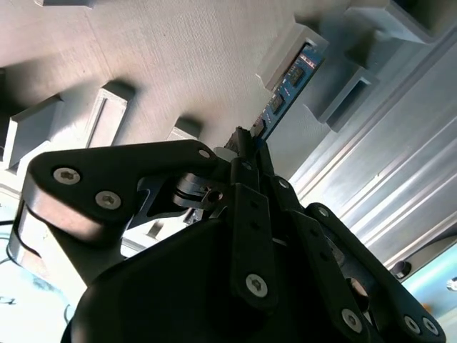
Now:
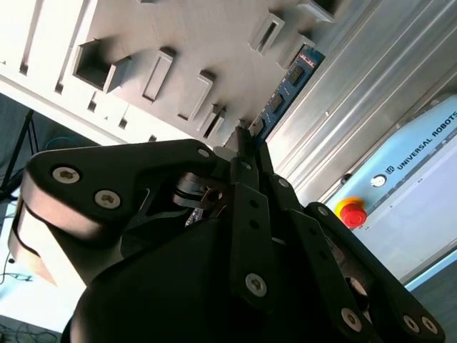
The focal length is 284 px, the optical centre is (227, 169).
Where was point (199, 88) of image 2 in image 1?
hidden
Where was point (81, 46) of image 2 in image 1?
out of view
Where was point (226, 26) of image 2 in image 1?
[219, 46]
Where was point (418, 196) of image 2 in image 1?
out of view
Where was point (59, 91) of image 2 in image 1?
out of view
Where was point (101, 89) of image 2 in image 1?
[1, 157]
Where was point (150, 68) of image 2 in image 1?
[92, 113]
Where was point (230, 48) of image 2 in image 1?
[226, 83]
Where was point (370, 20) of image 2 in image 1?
out of view
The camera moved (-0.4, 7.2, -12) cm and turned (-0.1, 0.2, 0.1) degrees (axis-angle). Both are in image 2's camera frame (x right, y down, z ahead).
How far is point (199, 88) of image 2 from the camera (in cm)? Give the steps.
Match in image 1: hidden, so can't triangulate
Depth by eye ~ 30.4 cm
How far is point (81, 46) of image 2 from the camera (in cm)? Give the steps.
Match in image 1: out of view, so can't triangulate
Depth by eye ~ 26.0 cm
